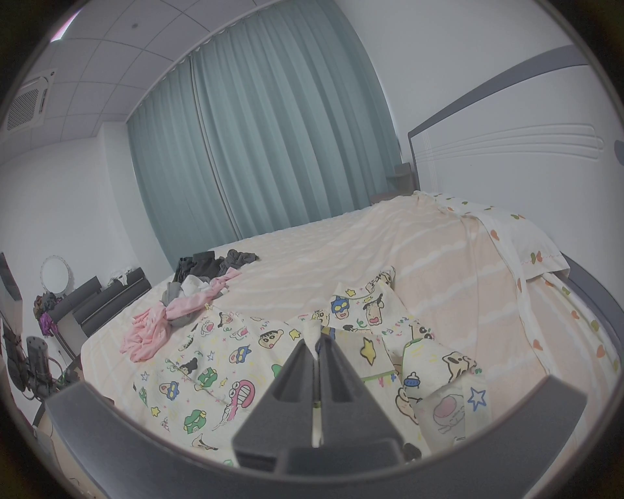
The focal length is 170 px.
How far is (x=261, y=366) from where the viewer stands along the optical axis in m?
0.235

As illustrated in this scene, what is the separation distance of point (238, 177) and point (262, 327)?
1.602 metres

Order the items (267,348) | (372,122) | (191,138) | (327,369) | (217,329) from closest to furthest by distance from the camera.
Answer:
1. (327,369)
2. (267,348)
3. (217,329)
4. (372,122)
5. (191,138)

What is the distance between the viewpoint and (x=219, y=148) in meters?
1.413

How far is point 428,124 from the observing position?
0.640 meters

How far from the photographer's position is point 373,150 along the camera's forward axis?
4.195 ft

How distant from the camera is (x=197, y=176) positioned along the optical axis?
1539mm

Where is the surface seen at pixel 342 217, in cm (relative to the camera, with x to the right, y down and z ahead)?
(20.6, -21.0, 109.2)

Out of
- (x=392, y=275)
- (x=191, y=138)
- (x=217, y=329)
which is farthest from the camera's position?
(x=191, y=138)

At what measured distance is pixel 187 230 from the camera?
6.036 feet

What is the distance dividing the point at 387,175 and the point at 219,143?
1657mm

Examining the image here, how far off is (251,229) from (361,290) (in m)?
1.562

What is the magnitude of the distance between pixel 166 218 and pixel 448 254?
2.767 metres

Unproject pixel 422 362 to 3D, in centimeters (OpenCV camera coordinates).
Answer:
(13.1, 13.2, 15.2)

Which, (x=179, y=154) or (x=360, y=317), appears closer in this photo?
(x=360, y=317)

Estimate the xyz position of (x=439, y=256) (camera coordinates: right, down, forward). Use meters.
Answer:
(0.228, 0.013, 0.256)

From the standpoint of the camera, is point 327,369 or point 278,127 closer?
point 327,369

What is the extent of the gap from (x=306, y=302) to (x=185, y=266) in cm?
62.3

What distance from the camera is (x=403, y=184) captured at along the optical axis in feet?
3.823

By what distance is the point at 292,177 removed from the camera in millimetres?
1436

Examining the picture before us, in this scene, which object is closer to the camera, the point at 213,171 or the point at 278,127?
the point at 278,127

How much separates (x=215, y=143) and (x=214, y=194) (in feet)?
1.734

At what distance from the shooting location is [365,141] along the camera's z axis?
4.126ft
